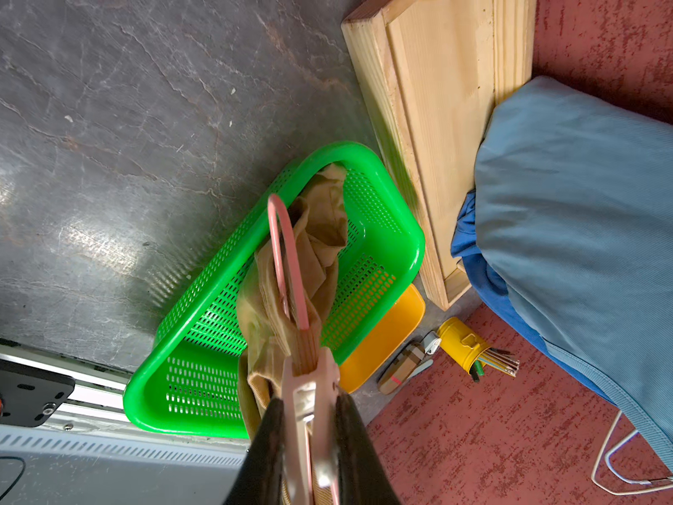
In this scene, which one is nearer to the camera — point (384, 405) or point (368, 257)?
point (368, 257)

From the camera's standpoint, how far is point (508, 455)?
75.9cm

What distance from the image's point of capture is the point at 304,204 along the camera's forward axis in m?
0.315

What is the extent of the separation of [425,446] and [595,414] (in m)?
0.406

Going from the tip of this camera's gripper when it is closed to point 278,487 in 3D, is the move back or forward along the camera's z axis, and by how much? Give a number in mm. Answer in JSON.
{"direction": "back", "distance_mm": 25}

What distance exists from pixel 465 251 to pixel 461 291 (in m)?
0.109

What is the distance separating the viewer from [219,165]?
305 millimetres

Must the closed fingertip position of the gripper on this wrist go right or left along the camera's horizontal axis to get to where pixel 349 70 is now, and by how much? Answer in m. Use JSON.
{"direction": "right", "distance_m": 0.024}

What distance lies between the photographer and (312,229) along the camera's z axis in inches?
14.08

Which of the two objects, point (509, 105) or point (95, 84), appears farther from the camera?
point (509, 105)

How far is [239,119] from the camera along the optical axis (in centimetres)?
29.6

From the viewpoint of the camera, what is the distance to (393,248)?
0.443 metres

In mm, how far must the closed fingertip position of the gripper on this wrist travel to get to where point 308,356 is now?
17

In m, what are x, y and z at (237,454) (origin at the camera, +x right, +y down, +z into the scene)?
(-0.213, 0.406, 0.592)

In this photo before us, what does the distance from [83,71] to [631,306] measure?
2.058ft

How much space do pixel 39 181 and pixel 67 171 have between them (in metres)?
0.023

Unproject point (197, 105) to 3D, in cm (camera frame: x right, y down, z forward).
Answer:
(-13.9, -13.6, 26.8)

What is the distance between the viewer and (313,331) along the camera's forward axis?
0.369 feet

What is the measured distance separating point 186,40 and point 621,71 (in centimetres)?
52.6

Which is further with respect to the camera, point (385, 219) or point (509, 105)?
point (509, 105)

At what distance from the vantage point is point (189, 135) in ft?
0.906

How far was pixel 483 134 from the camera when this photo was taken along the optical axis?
52.6cm

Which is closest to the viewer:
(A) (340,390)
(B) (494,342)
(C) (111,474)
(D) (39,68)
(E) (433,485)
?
(A) (340,390)

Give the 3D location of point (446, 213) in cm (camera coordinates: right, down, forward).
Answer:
(21.1, -7.2, 57.8)

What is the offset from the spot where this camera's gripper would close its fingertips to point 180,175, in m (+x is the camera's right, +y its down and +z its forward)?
(-0.157, -0.127, 0.192)

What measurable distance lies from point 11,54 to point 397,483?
3.504 feet

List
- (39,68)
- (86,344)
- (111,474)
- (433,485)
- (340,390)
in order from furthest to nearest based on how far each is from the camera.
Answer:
1. (433,485)
2. (111,474)
3. (86,344)
4. (39,68)
5. (340,390)
